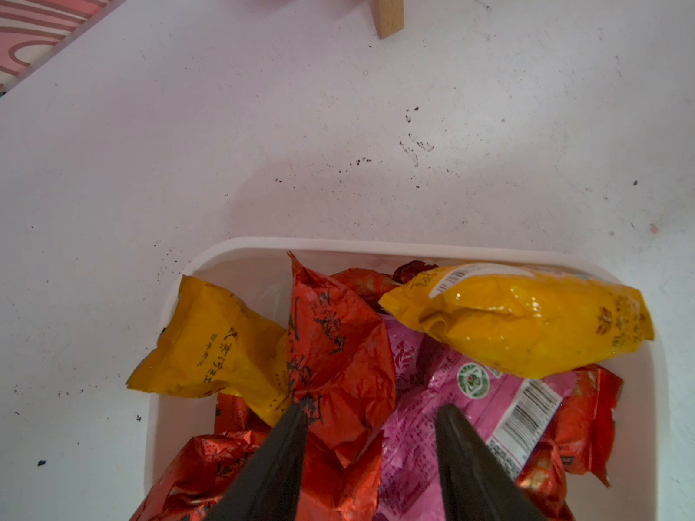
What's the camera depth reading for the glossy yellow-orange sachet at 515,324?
~3.7 inches
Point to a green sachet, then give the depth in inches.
green sachet not found
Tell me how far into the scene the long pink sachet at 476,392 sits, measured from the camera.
~4.9 inches
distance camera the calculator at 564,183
no calculator visible
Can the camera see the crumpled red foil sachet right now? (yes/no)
yes
